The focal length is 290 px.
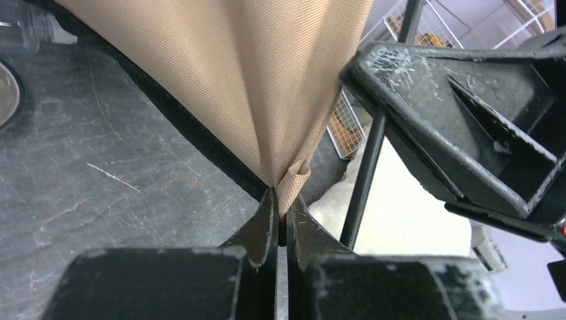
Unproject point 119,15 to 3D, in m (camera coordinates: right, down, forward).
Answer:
(-0.079, -0.068, 0.134)

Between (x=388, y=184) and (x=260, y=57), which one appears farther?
(x=388, y=184)

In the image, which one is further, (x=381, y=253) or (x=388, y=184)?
(x=388, y=184)

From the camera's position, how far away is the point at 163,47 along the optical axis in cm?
13.1

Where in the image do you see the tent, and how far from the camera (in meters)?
(267, 80), 0.121 meters

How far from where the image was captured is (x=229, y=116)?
133 mm

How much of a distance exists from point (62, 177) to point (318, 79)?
1.136 ft

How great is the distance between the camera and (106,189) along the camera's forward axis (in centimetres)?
34.8

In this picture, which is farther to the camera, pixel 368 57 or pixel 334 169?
pixel 334 169

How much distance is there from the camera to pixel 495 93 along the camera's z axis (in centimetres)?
11.1

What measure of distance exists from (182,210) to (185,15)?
31.2cm

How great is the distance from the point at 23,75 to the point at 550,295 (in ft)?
3.460

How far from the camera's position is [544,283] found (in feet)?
2.148

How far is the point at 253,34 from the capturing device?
11.8 cm

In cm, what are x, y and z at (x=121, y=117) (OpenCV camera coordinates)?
(-23.5, -6.1, 40.5)

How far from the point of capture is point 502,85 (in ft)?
0.365

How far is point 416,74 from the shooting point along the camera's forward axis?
103 mm

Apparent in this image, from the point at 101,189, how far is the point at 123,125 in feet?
0.333
